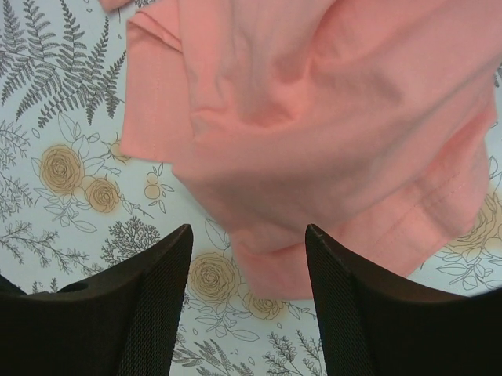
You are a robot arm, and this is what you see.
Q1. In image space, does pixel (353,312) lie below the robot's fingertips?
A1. yes

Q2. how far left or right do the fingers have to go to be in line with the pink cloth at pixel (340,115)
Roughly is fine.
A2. right by 5 centimetres

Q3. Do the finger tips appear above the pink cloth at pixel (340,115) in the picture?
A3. no

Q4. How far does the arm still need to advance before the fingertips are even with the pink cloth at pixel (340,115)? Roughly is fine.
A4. 5 centimetres

